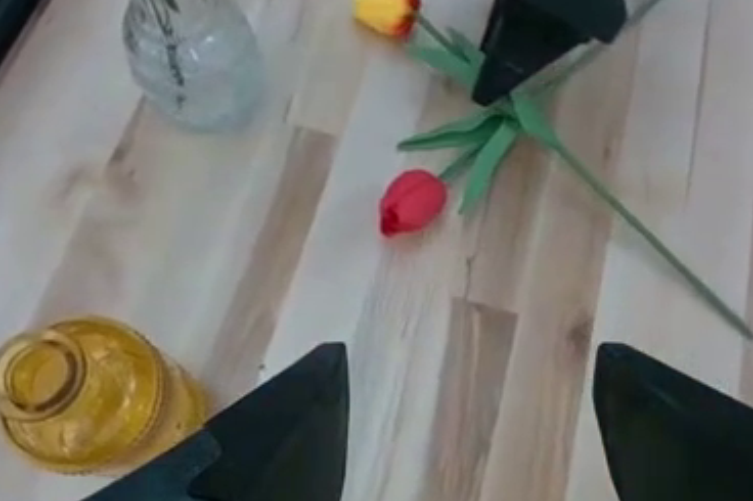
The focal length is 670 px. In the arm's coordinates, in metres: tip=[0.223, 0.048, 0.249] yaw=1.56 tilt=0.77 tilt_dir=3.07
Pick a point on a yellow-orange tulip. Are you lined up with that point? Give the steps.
Yellow-orange tulip: pixel (389, 1)
Going straight down, the gripper lands at: (401, 499)
Gap right in the image ≈ -0.012 m
Gap up in the image ≈ 0.308 m
Image right, in the arm's axes = (cos(yaw), sin(yaw)) = (cos(1.56), sin(1.56)) = (0.011, 1.000)
Image up, in the arm's axes = (-sin(yaw), cos(yaw)) = (-1.000, 0.011)
Move = gap right × image right + gap up × image up = -0.012 × (0.011, 1.000) + 0.308 × (-1.000, 0.011) = (-0.308, -0.009) m
Target = tip + move = (0.223, 0.048) + (-0.308, -0.009) = (-0.085, 0.039) m
Distance to move = √((-0.308)² + (-0.009)²) = 0.308 m
Lined up (within 0.02 m)? 0.308 ≥ 0.02, so no
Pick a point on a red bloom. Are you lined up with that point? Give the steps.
Red bloom: pixel (412, 205)
Going straight down, the gripper lands at: (401, 499)
Gap right in the image ≈ 0.002 m
Gap up in the image ≈ 0.151 m
Image right, in the arm's axes = (cos(yaw), sin(yaw)) = (cos(1.56), sin(1.56)) = (0.011, 1.000)
Image up, in the arm's axes = (-sin(yaw), cos(yaw)) = (-1.000, 0.011)
Move = gap right × image right + gap up × image up = 0.002 × (0.011, 1.000) + 0.151 × (-1.000, 0.011) = (-0.151, 0.004) m
Target = tip + move = (0.223, 0.048) + (-0.151, 0.004) = (0.072, 0.052) m
Distance to move = √((-0.151)² + 0.004²) = 0.151 m
Lined up (within 0.02 m)? 0.151 ≥ 0.02, so no
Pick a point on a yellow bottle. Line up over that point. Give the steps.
Yellow bottle: pixel (99, 401)
Going straight down, the gripper lands at: (401, 499)
Gap right in the image ≈ -0.121 m
Gap up in the image ≈ 0.027 m
Image right, in the arm's axes = (cos(yaw), sin(yaw)) = (cos(1.56), sin(1.56)) = (0.011, 1.000)
Image up, in the arm's axes = (-sin(yaw), cos(yaw)) = (-1.000, 0.011)
Move = gap right × image right + gap up × image up = -0.121 × (0.011, 1.000) + 0.027 × (-1.000, 0.011) = (-0.028, -0.121) m
Target = tip + move = (0.223, 0.048) + (-0.028, -0.121) = (0.195, -0.073) m
Distance to move = √((-0.028)² + (-0.121)²) = 0.124 m
Lined up to begin with (within 0.02 m)? 0.124 ≥ 0.02, so no
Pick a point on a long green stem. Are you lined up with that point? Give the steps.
Long green stem: pixel (598, 187)
Going straight down, the gripper lands at: (401, 499)
Gap right in the image ≈ 0.122 m
Gap up in the image ≈ 0.186 m
Image right, in the arm's axes = (cos(yaw), sin(yaw)) = (cos(1.56), sin(1.56)) = (0.011, 1.000)
Image up, in the arm's axes = (-sin(yaw), cos(yaw)) = (-1.000, 0.011)
Move = gap right × image right + gap up × image up = 0.122 × (0.011, 1.000) + 0.186 × (-1.000, 0.011) = (-0.185, 0.124) m
Target = tip + move = (0.223, 0.048) + (-0.185, 0.124) = (0.038, 0.172) m
Distance to move = √((-0.185)² + 0.124²) = 0.223 m
Lined up (within 0.02 m)? 0.223 ≥ 0.02, so no
